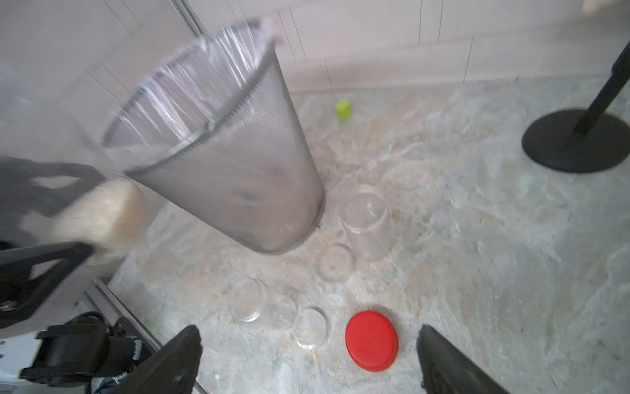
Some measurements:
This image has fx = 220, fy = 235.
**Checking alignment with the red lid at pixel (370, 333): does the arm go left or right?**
Should be right.

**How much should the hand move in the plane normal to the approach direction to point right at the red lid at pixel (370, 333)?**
You'd move 3.5 inches right and 7.4 inches down.

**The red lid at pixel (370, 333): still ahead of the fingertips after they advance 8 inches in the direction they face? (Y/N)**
N

